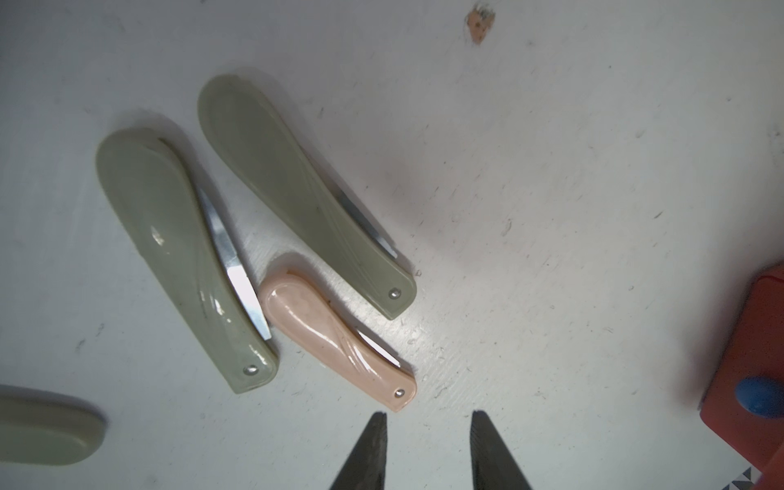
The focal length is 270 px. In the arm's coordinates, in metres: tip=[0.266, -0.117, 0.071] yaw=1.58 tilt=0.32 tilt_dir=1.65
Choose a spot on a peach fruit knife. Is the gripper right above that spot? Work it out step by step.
Peach fruit knife: pixel (339, 339)
Where the gripper would land: (375, 317)
Gap right in the picture ≈ -0.019 m
Gap up in the picture ≈ -0.003 m
Picture right, in the arm's axes = (cos(yaw), sin(yaw)) = (cos(1.58), sin(1.58)) = (-0.009, 1.000)
Picture up, in the arm's axes = (-sin(yaw), cos(yaw)) = (-1.000, -0.009)
Move = gap right × picture right + gap up × picture up = -0.019 × (-0.009, 1.000) + (-0.003) × (-1.000, -0.009) = (0.003, -0.019) m
Goal = tip + move = (0.266, -0.117) + (0.003, -0.019) = (0.269, -0.136) m
Distance to move = √(0.003² + (-0.019)²) = 0.019 m
Lined up (within 0.02 m)? 0.019 < 0.02, so yes
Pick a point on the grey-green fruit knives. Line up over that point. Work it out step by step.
Grey-green fruit knives: pixel (182, 263)
Where the gripper would land: (375, 317)
Gap right in the picture ≈ -0.069 m
Gap up in the picture ≈ 0.043 m
Picture right, in the arm's axes = (cos(yaw), sin(yaw)) = (cos(1.58), sin(1.58)) = (-0.009, 1.000)
Picture up, in the arm's axes = (-sin(yaw), cos(yaw)) = (-1.000, -0.009)
Move = gap right × picture right + gap up × picture up = -0.069 × (-0.009, 1.000) + 0.043 × (-1.000, -0.009) = (-0.042, -0.069) m
Goal = tip + move = (0.266, -0.117) + (-0.042, -0.069) = (0.224, -0.186) m
Distance to move = √((-0.042)² + (-0.069)²) = 0.081 m
Lined up before the move (within 0.02 m)? 0.081 ≥ 0.02, so no
